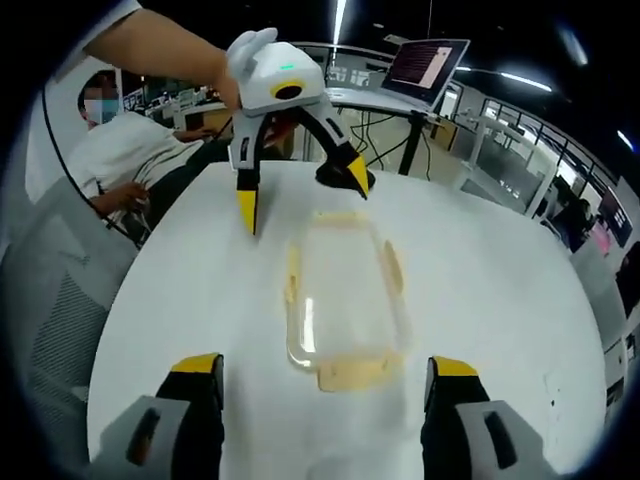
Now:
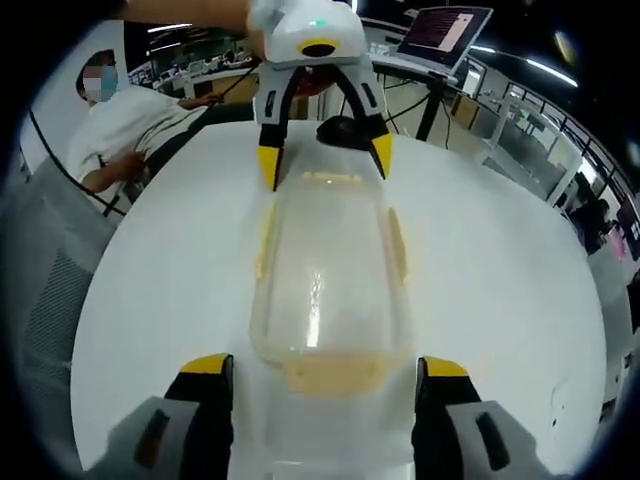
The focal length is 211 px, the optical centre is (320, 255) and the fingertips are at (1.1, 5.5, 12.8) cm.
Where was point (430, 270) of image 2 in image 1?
[421, 285]
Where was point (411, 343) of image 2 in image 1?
[413, 345]
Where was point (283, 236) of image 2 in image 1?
[303, 268]
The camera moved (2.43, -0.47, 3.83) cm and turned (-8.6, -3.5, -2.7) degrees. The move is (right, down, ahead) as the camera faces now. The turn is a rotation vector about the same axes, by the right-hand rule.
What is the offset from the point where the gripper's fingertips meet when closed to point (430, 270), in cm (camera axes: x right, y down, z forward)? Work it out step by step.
Same point in image 1: (421, 285)
Lens distortion: too large to triangulate
Depth ≈ 17.0 cm
Right of the camera ≈ 9.8 cm
Down from the camera ≈ 1.4 cm
From the fingertips = (right, down, depth) - fingertips = (9.8, 1.4, 17.0) - (1.1, 5.5, 12.8) = (8.7, -4.1, 4.2) cm
Between the fingers? no
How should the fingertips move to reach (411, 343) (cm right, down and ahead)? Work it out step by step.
Same point in image 1: (413, 345)
Lens distortion: too large to triangulate
Depth ≈ 13.4 cm
Right of the camera ≈ 6.6 cm
Down from the camera ≈ 6.4 cm
From the fingertips = (right, down, depth) - fingertips = (6.6, 6.4, 13.4) - (1.1, 5.5, 12.8) = (5.5, 0.9, 0.6) cm
Between the fingers? no
